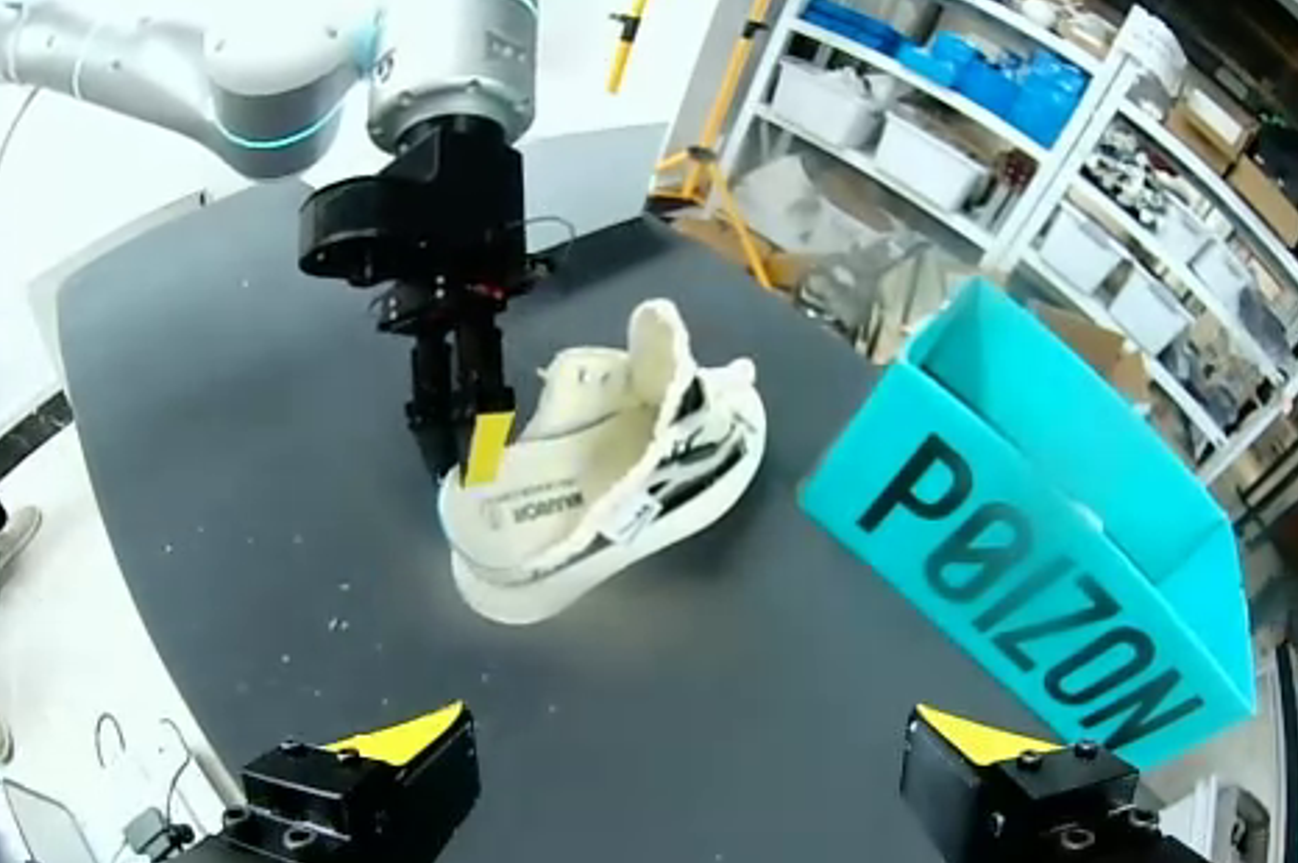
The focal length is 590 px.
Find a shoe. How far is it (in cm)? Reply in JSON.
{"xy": [572, 533], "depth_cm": 32.7}
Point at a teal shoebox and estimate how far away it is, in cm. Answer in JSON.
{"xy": [992, 480], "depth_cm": 34.2}
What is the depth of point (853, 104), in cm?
171.6
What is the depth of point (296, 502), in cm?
32.1
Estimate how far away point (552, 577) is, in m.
0.312
